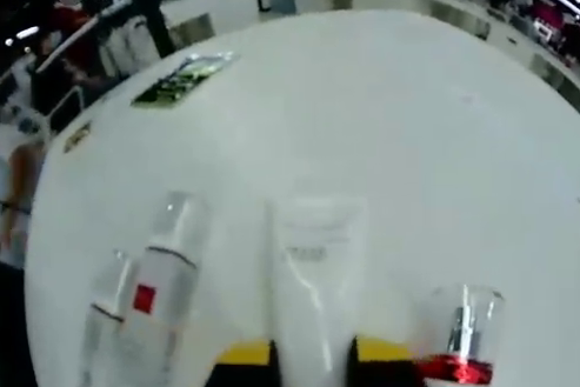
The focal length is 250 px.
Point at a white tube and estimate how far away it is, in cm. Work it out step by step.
Location: (319, 232)
Opposite edges: (274, 301), (358, 301)
Size in the image = 358 - 274 = 84 px
Physical size ~ 4.5 cm
Distance from the camera = focal length * physical size / size in the image = 250 * 4.5 / 84 = 13.4 cm
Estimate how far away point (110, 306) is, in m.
0.103
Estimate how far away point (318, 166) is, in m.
0.181
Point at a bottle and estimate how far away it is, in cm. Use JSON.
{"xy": [167, 274], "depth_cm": 11.3}
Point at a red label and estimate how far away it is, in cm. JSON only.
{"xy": [144, 292], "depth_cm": 10.6}
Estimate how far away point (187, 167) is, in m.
0.185
